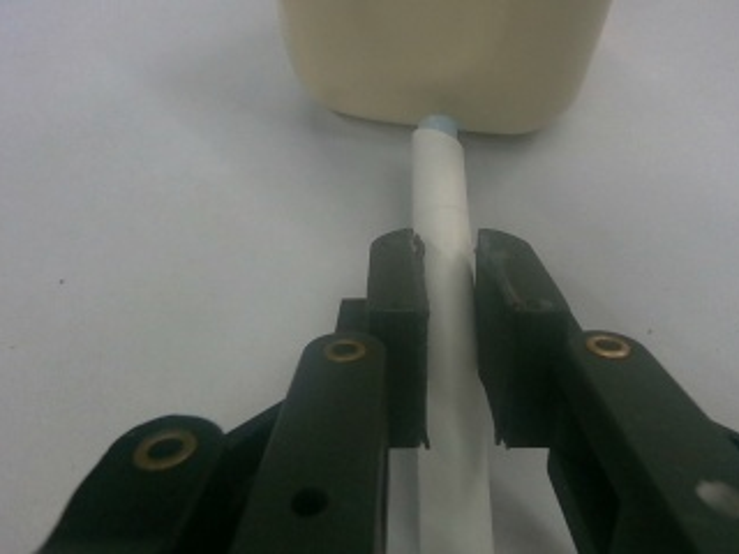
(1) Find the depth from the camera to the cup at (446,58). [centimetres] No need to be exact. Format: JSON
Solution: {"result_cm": 12}
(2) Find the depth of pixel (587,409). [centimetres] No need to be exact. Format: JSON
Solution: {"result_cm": 6}
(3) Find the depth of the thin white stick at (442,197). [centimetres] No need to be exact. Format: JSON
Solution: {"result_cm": 11}
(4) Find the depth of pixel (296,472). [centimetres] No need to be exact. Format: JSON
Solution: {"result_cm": 5}
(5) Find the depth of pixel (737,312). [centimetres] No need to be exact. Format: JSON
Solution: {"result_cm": 11}
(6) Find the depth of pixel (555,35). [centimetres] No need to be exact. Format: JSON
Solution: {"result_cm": 11}
